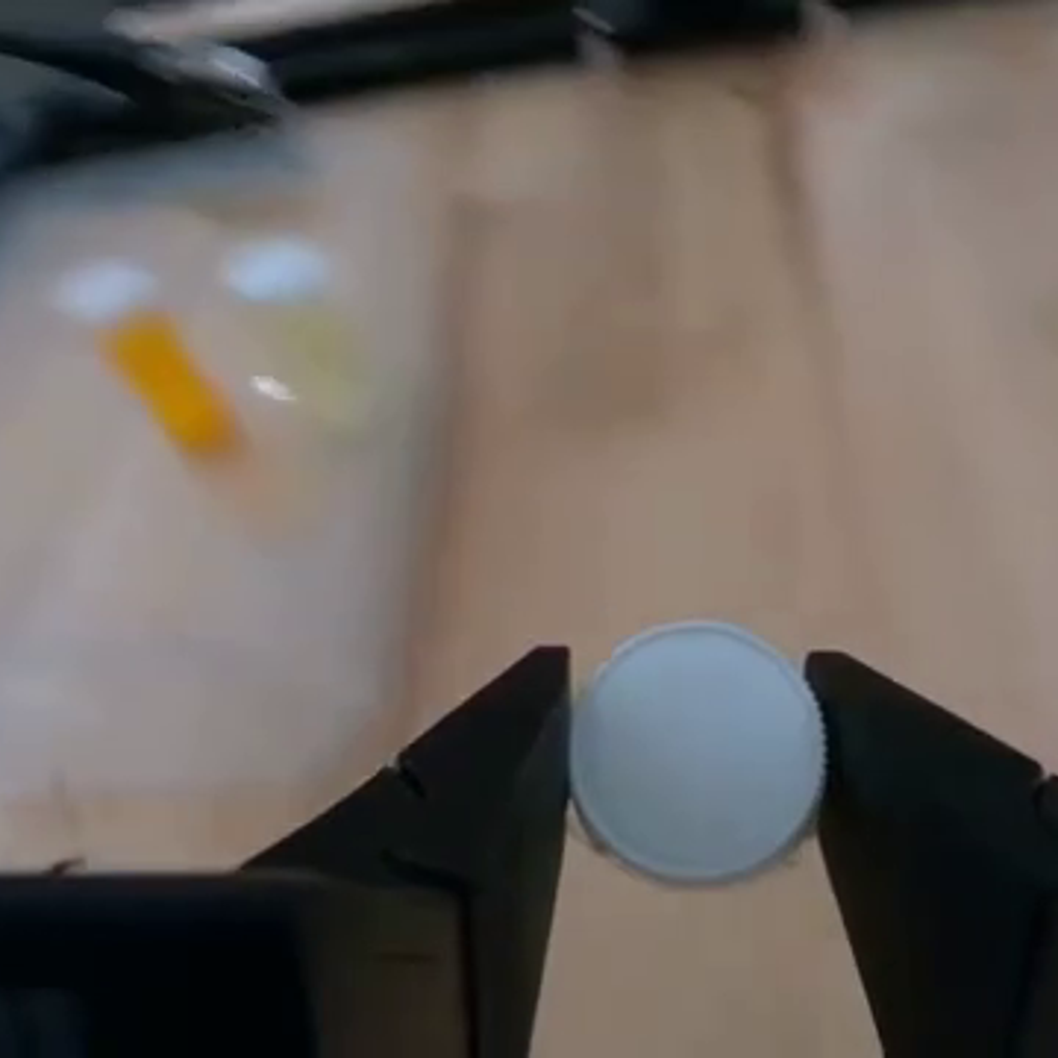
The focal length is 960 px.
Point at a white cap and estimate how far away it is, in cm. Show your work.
Pixel: (700, 739)
Edge pixels: (697, 624), (697, 883)
Apparent size = 883 - 624 = 259 px
Actual size ≈ 2.6 cm
Distance from the camera = focal length × actual size / apparent size = 960 × 2.6 / 259 = 9.6 cm
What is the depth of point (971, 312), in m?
0.32
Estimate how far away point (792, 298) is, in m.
0.34
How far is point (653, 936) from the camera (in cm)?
21.3
